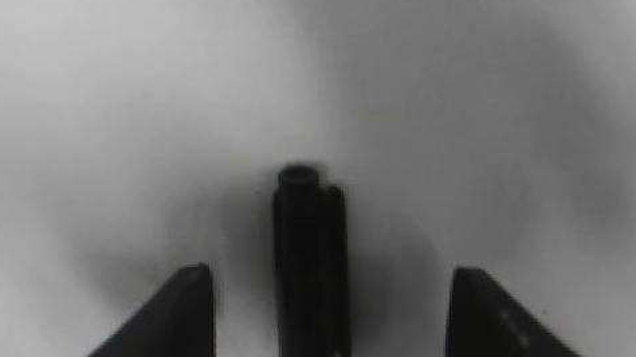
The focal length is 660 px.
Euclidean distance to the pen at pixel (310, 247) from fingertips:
1.3 centimeters.
